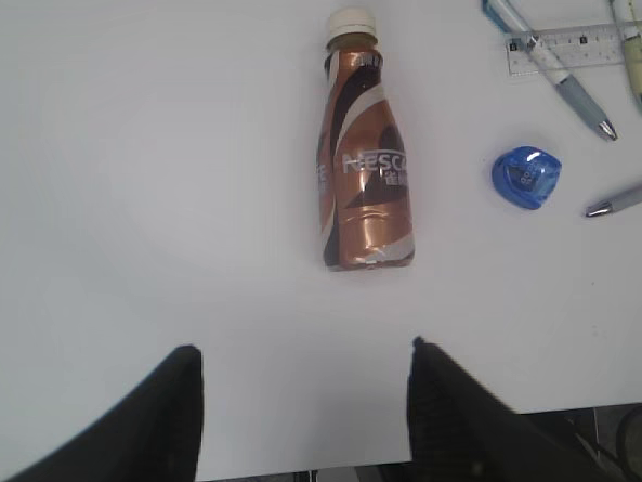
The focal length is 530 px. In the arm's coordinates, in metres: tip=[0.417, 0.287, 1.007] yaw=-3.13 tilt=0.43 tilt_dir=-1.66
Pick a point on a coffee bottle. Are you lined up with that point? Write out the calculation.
Coffee bottle: at (362, 157)
Going straight down, the gripper lands at: (284, 308)
Error right in the image: about 0.044 m
Error up in the image: about 0.092 m
Image right, in the arm's axes = (cos(yaw), sin(yaw)) = (cos(-3.13), sin(-3.13)) = (-1.000, -0.012)
Image up, in the arm's axes = (-sin(yaw), cos(yaw)) = (0.012, -1.000)
Move = error right * image right + error up * image up = 0.044 * (-1.000, -0.012) + 0.092 * (0.012, -1.000) = (-0.043, -0.093) m
New position = tip + move = (0.417, 0.287) + (-0.043, -0.093) = (0.374, 0.194) m
Distance to move = sqrt((-0.043)^2 + (-0.093)^2) = 0.102 m
Lined up (within 0.02 m)? 0.102 >= 0.02, so no
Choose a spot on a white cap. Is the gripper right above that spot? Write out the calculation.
White cap: at (346, 21)
Going straight down, the gripper lands at: (284, 308)
Error right in the image: about 0.037 m
Error up in the image: about 0.182 m
Image right, in the arm's axes = (cos(yaw), sin(yaw)) = (cos(-3.13), sin(-3.13)) = (-1.000, -0.012)
Image up, in the arm's axes = (-sin(yaw), cos(yaw)) = (0.012, -1.000)
Move = error right * image right + error up * image up = 0.037 * (-1.000, -0.012) + 0.182 * (0.012, -1.000) = (-0.035, -0.182) m
New position = tip + move = (0.417, 0.287) + (-0.035, -0.182) = (0.382, 0.105) m
Distance to move = sqrt((-0.035)^2 + (-0.182)^2) = 0.185 m
Lined up (within 0.02 m)? 0.185 >= 0.02, so no
